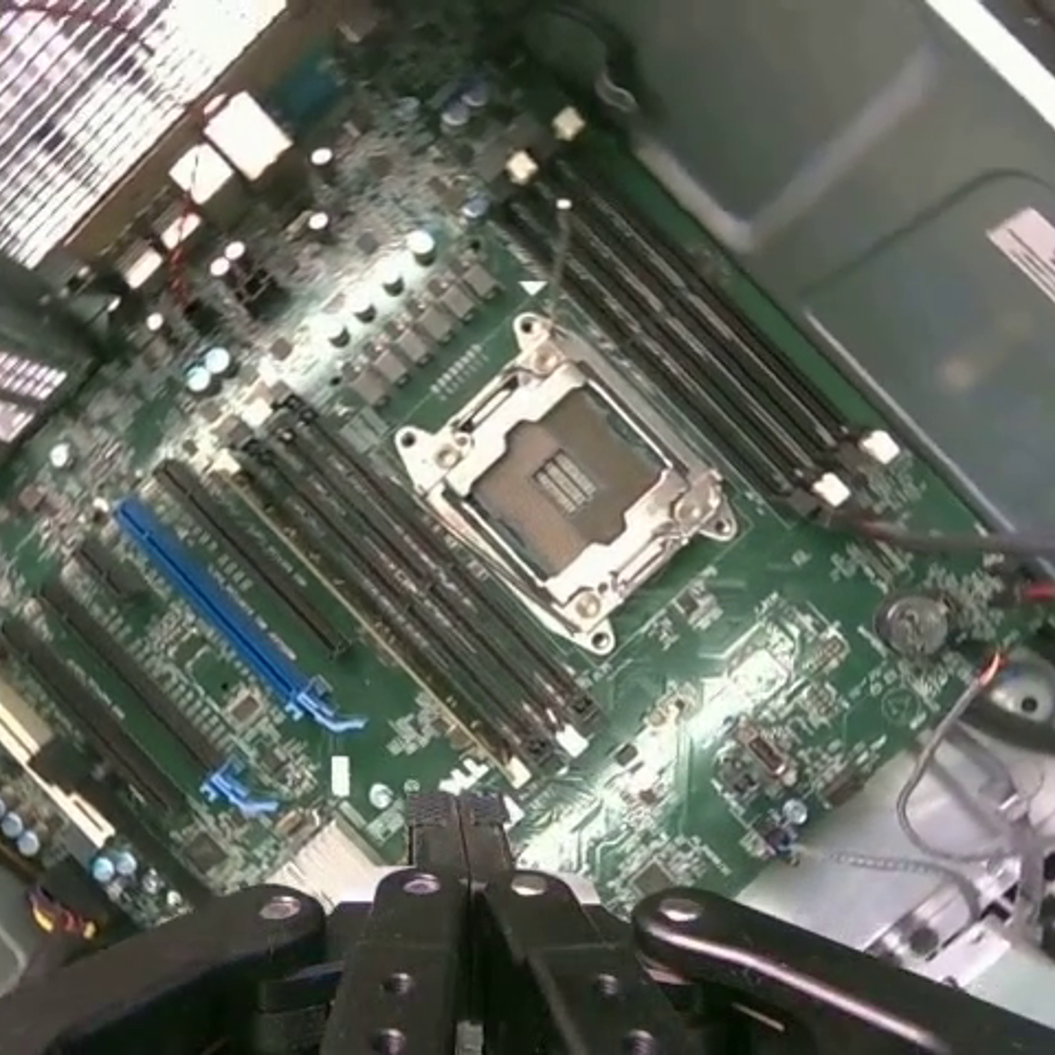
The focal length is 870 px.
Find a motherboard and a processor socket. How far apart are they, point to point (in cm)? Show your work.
Motherboard: at (458, 478), depth ≈ 29.3 cm
Processor socket: at (561, 471), depth ≈ 29.4 cm
Difference across the image ≈ 3.5 cm
Depth difference = 29.4 - 29.3 = 0.1 cm
Distance = √(difference across the image² + depth difference²) = √(3.5² + 0.1²) = 3.5 cm
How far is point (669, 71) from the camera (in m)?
0.245
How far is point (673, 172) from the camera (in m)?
0.286
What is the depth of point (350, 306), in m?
0.295
